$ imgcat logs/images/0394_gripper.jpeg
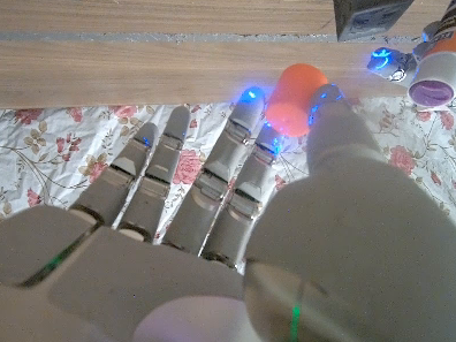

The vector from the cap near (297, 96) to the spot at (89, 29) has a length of 301mm.
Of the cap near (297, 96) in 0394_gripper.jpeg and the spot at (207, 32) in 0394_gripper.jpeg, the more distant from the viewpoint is the spot at (207, 32) in 0394_gripper.jpeg.
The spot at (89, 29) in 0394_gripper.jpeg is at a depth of 308mm.
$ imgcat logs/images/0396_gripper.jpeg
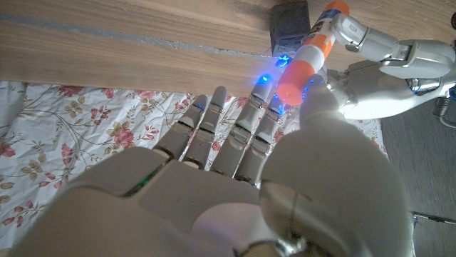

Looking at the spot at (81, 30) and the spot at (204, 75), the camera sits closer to the spot at (81, 30).
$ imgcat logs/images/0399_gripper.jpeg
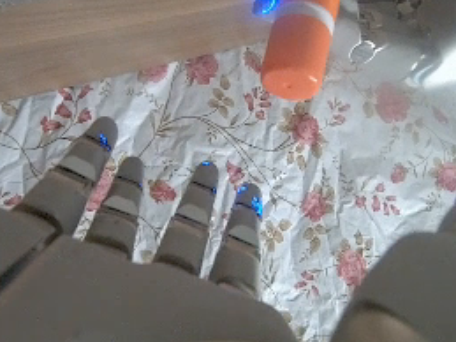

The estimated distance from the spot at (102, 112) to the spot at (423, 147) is 595mm.
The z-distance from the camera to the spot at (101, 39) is 475mm.
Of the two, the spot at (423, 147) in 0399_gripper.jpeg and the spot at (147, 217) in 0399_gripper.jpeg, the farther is the spot at (423, 147) in 0399_gripper.jpeg.
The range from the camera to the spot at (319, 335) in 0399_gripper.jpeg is 672mm.
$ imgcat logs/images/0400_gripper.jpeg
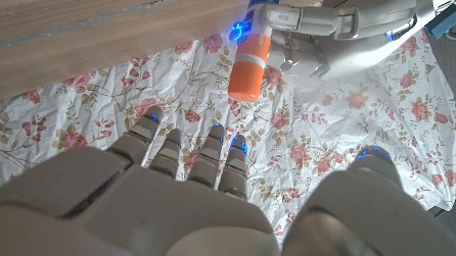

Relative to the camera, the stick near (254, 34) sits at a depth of 162mm.
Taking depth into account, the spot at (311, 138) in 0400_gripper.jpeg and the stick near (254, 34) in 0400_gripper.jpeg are 634mm apart.
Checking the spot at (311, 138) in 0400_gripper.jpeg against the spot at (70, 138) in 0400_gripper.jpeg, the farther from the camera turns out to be the spot at (311, 138) in 0400_gripper.jpeg.
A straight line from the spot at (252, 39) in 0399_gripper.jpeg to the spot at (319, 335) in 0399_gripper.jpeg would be 480mm long.
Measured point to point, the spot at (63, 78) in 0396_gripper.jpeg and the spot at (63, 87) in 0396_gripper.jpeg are 71mm apart.
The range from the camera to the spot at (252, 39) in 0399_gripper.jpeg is 692mm.
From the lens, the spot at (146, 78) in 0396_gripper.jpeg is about 464mm away.
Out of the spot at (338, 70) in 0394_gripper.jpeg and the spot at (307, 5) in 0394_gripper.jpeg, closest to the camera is the spot at (307, 5) in 0394_gripper.jpeg.
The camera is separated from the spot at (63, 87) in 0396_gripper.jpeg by 481mm.
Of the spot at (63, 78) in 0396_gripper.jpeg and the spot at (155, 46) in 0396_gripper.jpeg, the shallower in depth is the spot at (155, 46) in 0396_gripper.jpeg.
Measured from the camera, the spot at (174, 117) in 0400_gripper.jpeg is 641mm away.
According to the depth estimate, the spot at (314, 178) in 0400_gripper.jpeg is 748mm from the camera.
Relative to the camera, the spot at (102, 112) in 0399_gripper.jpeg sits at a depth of 604mm.
